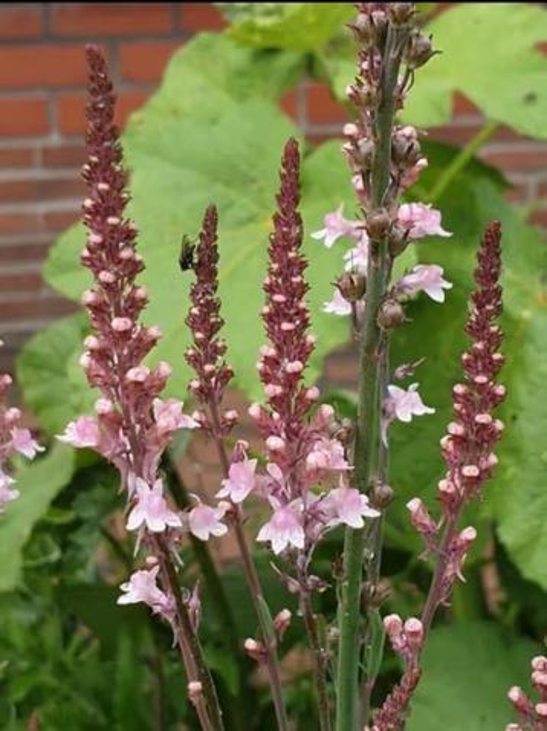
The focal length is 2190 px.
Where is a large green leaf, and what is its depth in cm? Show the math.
Position in the image: (245, 210)
Endpoints: (205, 48), (245, 390)
Span in pixels = √((245 − 205)² + (390 − 48)²) = 344 px
Actual span ≈ 13.8 cm
Distance from the camera = focal length × actual span / span in pixels = 2190 × 13.8 / 344 = 87.9 cm
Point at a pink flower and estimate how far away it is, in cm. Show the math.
Position in the image: (152, 508)
Endpoints: (138, 477), (161, 531)
Span in pixels = √((161 − 138)² + (531 − 477)²) = 59 px
Actual span ≈ 1.5 cm
Distance from the camera = focal length × actual span / span in pixels = 2190 × 1.5 / 59 = 55.7 cm
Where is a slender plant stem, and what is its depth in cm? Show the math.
Position in the image: (205, 563)
Endpoints: (165, 453), (237, 655)
Span in pixels = √((237 − 165)² + (655 − 453)²) = 214 px
Actual span ≈ 8.0 cm
Distance from the camera = focal length × actual span / span in pixels = 2190 × 8.0 / 214 = 81.9 cm
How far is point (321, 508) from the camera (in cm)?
55.5
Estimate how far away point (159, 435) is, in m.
0.549
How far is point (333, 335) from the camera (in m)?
0.803
